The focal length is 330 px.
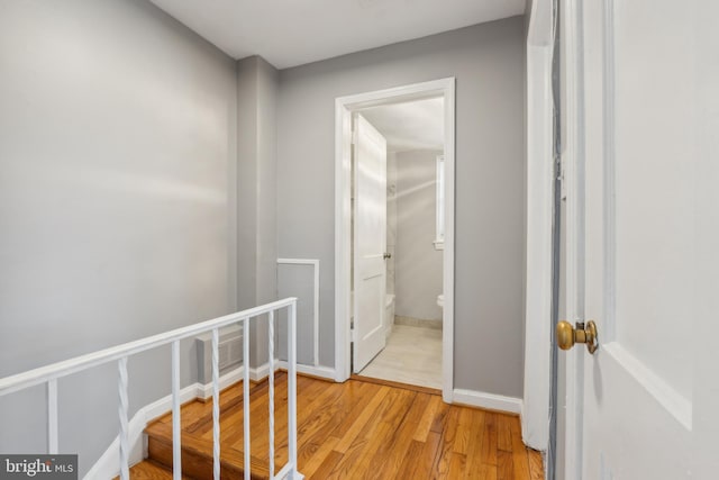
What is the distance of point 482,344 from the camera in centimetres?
204

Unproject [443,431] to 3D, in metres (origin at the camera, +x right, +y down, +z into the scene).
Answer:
(0.46, 1.06, 1.81)

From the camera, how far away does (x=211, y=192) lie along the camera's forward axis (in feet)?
7.53

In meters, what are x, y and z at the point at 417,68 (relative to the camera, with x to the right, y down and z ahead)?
(0.39, -1.17, 2.21)

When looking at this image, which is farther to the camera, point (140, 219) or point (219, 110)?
point (219, 110)

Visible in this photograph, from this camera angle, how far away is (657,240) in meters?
0.41

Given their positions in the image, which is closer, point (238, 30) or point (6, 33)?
point (6, 33)

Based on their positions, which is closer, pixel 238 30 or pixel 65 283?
pixel 65 283

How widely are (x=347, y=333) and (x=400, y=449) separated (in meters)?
0.93

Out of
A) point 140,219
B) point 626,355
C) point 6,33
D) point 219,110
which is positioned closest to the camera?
point 626,355

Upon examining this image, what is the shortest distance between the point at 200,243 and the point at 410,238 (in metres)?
2.62

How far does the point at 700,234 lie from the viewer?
0.27m

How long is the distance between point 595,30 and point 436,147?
11.6 ft

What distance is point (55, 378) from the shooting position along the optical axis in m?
0.74

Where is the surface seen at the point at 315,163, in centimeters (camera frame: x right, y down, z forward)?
(-34, -59, 252)

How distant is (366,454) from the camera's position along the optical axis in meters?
1.62

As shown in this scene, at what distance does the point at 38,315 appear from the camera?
1423 millimetres

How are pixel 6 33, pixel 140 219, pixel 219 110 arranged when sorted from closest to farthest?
pixel 6 33
pixel 140 219
pixel 219 110

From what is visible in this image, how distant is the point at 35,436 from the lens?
1403 mm

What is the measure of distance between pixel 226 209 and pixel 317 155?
79cm

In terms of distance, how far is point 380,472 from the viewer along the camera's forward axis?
150 cm

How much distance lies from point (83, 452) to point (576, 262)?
2236 mm

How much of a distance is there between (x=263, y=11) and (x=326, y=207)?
4.22 ft
